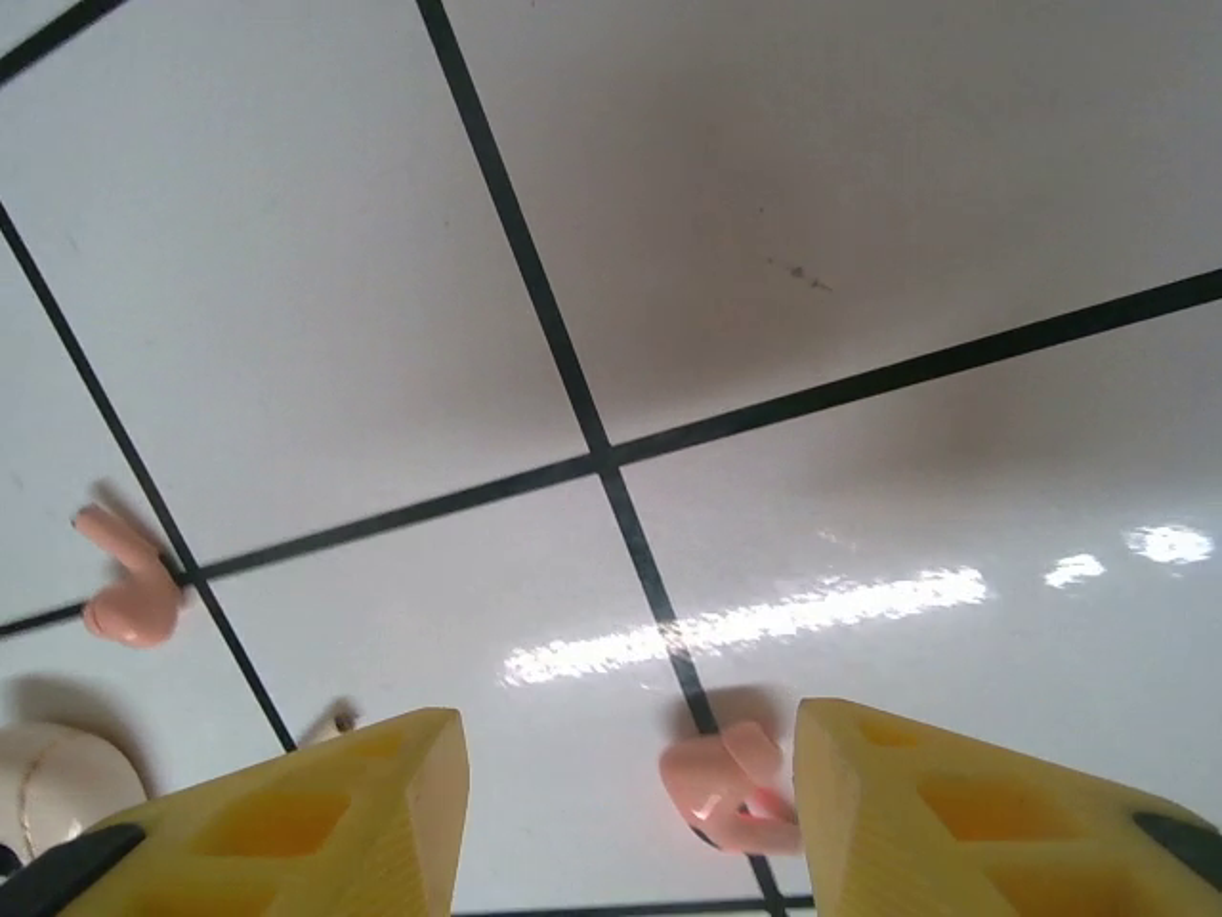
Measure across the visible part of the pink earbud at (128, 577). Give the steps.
Physical span ≈ 2.7 cm
Opposite edges: (123, 523), (136, 646)
Apparent span = √((136 - 123)² + (646 - 523)²) = 124 px
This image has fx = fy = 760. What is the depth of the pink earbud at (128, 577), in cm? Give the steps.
Depth = focal length · physical span / apparent span = 760 · 2.7 / 124 = 16.5 cm
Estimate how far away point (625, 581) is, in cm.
13.8
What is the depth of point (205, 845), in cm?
6.2
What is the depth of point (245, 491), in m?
0.154
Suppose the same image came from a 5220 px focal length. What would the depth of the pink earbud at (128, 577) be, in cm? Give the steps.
Depth = focal length · physical span / apparent span = 5220 · 2.7 / 124 = 113.7 cm
